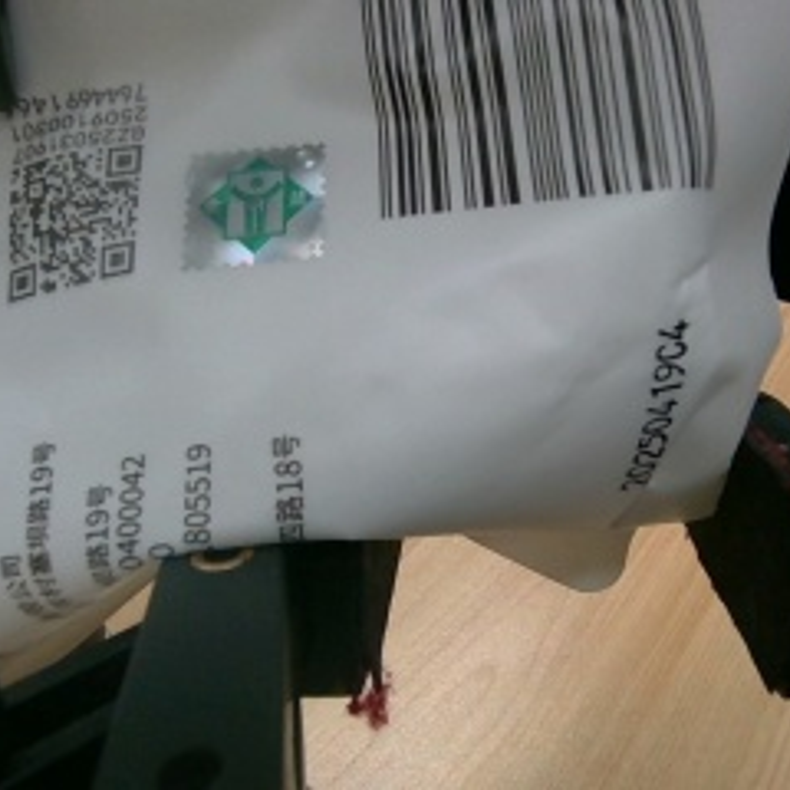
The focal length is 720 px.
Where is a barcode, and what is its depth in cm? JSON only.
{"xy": [541, 93], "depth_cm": 6.1}
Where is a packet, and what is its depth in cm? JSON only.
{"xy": [324, 288], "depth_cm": 6.1}
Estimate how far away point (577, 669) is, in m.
0.204
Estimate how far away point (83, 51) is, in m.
0.063
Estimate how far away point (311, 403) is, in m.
0.061
